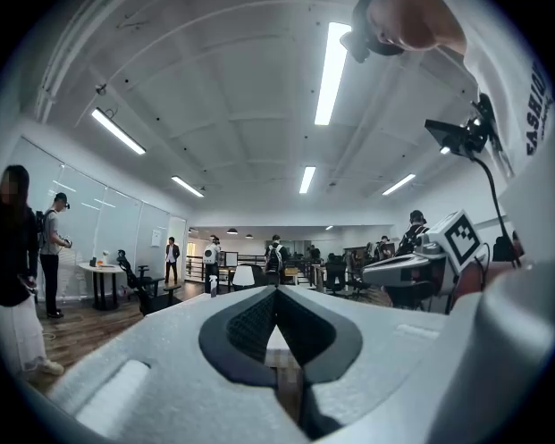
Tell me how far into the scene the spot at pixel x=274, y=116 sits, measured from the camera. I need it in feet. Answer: 7.6 feet
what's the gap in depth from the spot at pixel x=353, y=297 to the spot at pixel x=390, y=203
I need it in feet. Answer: 5.5 feet
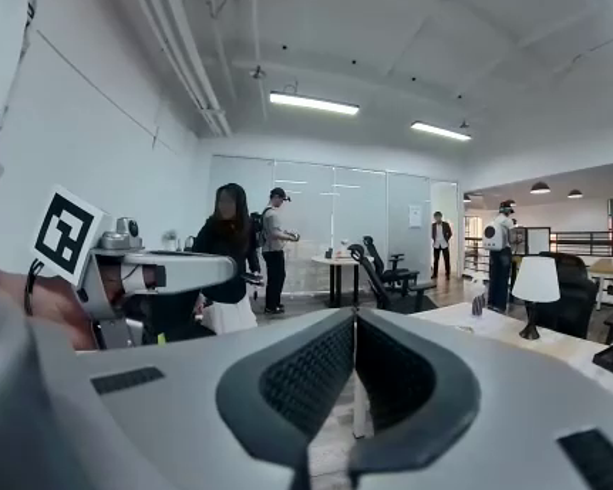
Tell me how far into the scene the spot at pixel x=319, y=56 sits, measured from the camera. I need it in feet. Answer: 8.2 feet
